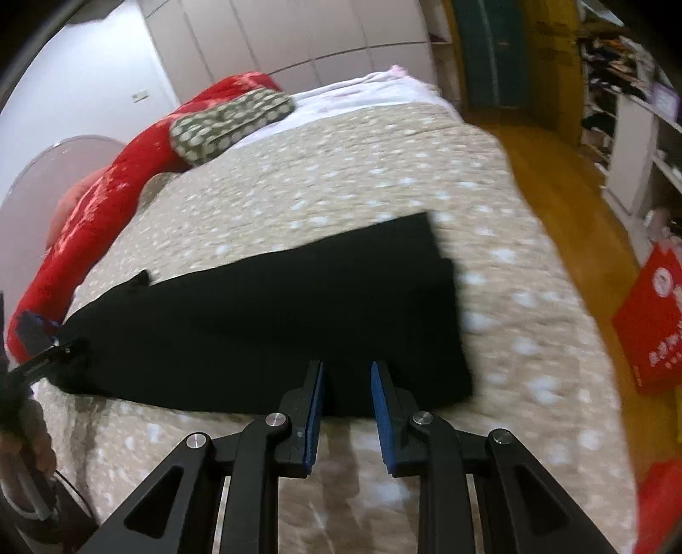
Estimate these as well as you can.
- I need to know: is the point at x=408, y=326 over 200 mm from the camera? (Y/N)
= N
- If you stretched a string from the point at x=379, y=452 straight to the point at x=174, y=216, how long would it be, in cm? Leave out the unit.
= 48.1
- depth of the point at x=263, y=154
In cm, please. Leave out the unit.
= 43.6
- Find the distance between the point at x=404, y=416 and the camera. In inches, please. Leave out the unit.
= 3.1
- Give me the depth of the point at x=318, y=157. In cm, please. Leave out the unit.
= 33.9
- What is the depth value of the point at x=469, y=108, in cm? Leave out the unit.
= 189.9
